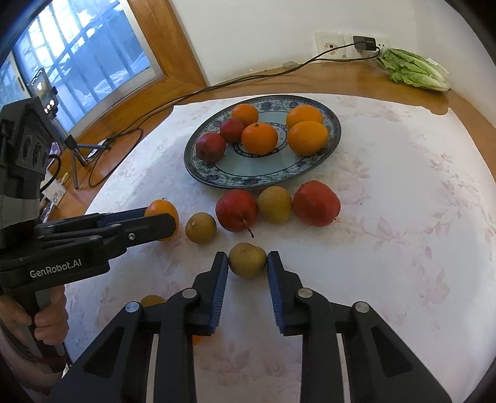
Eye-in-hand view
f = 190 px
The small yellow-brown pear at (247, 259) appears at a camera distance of 115 millimeters.
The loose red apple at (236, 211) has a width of 31 millimeters.
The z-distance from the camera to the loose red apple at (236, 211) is 133 millimeters.
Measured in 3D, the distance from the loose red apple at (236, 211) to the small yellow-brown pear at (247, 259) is 36 millimeters.
